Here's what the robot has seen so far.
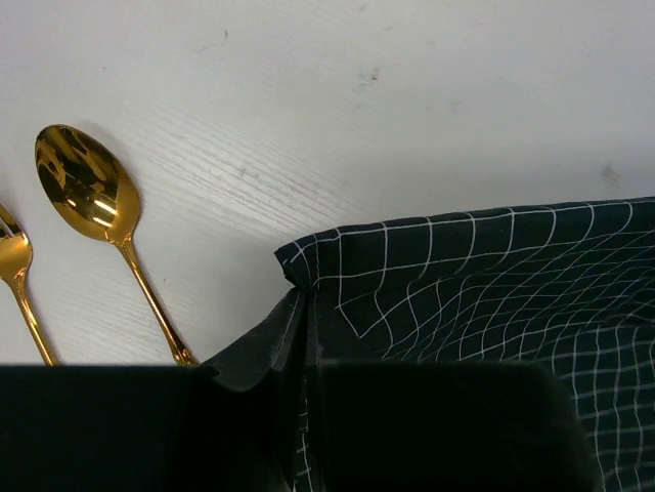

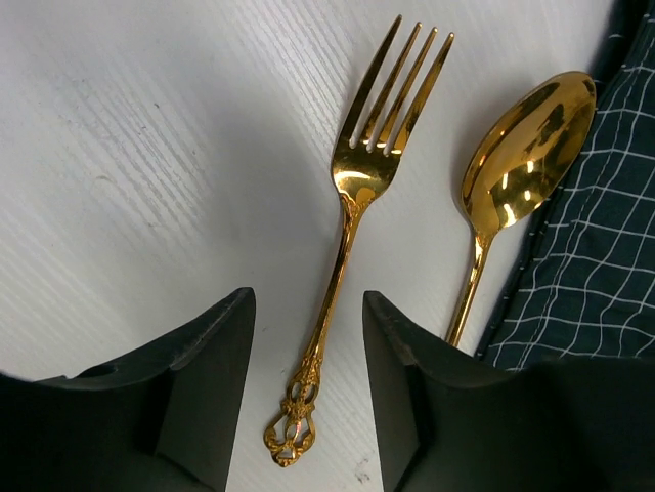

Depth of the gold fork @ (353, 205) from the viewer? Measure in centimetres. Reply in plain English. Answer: Relative to the camera, the gold fork @ (353, 205) sits at a depth of 16.2 cm.
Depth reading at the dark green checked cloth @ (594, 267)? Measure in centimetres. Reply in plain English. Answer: The z-distance from the camera to the dark green checked cloth @ (594, 267) is 18.6 cm.
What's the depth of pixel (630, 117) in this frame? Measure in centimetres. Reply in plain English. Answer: Pixel (630, 117) has a depth from the camera of 16.3 cm.
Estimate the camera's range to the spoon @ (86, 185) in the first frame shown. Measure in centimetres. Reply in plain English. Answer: The range from the camera to the spoon @ (86, 185) in the first frame shown is 20.9 cm.
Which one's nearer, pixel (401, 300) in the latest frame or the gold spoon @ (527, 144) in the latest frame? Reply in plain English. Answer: Of pixel (401, 300) in the latest frame and the gold spoon @ (527, 144) in the latest frame, nearest the camera position is the gold spoon @ (527, 144) in the latest frame.
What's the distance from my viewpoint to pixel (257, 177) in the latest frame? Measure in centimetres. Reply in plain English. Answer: The photo places pixel (257, 177) in the latest frame at a depth of 15.5 cm.
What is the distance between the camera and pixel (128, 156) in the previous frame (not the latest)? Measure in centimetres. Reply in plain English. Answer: From the lens, pixel (128, 156) in the previous frame (not the latest) is about 23.5 cm away.
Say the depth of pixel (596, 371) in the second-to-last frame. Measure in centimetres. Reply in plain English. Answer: The estimated depth of pixel (596, 371) in the second-to-last frame from the camera is 28.6 cm.
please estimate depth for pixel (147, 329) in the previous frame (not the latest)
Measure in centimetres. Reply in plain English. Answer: The distance between the camera and pixel (147, 329) in the previous frame (not the latest) comes out to 24.1 cm.
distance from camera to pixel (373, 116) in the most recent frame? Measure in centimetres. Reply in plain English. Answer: Judging by eye, pixel (373, 116) in the most recent frame is 15.2 cm from the camera.
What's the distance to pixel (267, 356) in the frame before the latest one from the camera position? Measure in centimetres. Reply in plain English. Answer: From where the picture was taken, pixel (267, 356) in the frame before the latest one is about 8.4 cm away.
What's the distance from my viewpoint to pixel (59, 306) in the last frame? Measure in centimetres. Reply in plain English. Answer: The estimated depth of pixel (59, 306) in the last frame from the camera is 16.0 cm.
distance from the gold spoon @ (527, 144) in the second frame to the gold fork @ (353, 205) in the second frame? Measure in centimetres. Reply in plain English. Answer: The real-world distance between the gold spoon @ (527, 144) in the second frame and the gold fork @ (353, 205) in the second frame is approximately 6.7 cm.
